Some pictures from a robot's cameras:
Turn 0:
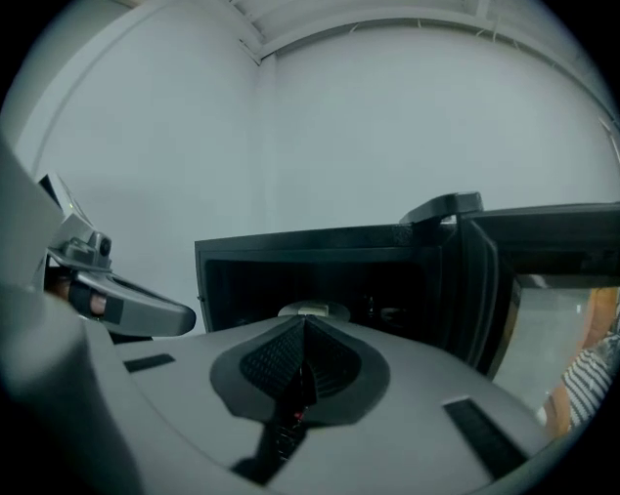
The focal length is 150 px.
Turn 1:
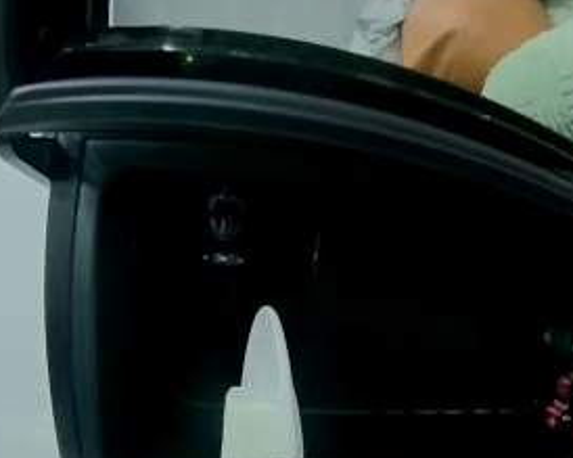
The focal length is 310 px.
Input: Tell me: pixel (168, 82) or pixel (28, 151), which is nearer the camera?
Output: pixel (168, 82)
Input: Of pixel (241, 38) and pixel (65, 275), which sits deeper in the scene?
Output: pixel (65, 275)
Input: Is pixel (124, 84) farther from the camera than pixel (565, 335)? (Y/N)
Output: N
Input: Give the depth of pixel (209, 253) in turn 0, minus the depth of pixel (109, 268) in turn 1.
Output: 0.029 metres
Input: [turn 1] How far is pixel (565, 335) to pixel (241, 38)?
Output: 0.628 metres
